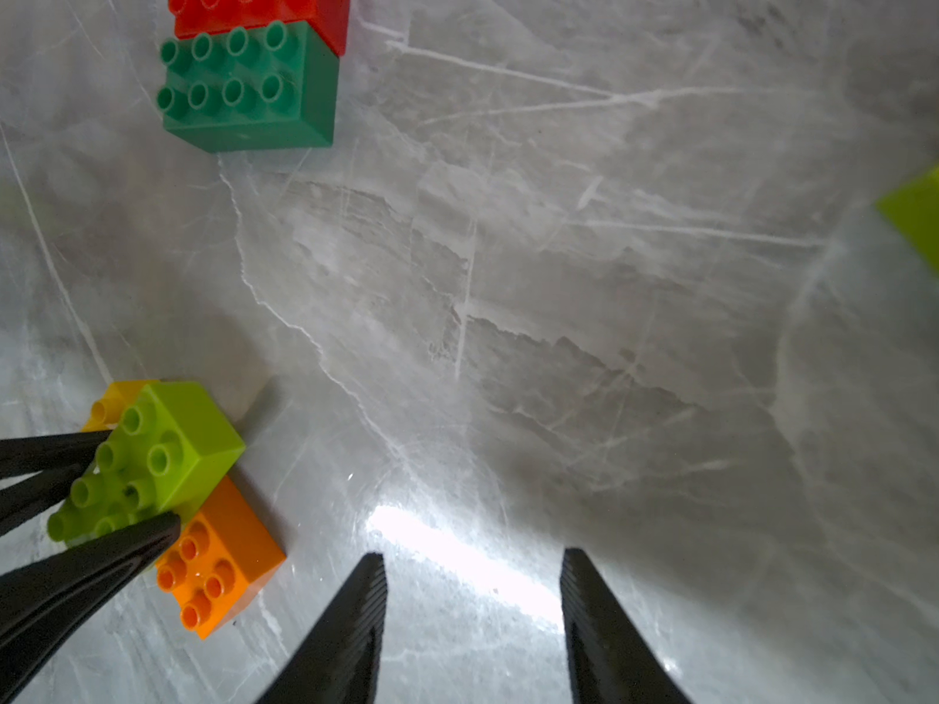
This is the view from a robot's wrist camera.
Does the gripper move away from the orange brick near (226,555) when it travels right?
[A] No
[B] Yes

B

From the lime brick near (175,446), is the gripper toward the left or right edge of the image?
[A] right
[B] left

A

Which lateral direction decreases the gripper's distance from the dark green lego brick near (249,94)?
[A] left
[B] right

A

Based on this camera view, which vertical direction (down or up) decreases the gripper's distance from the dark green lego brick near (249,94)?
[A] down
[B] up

B

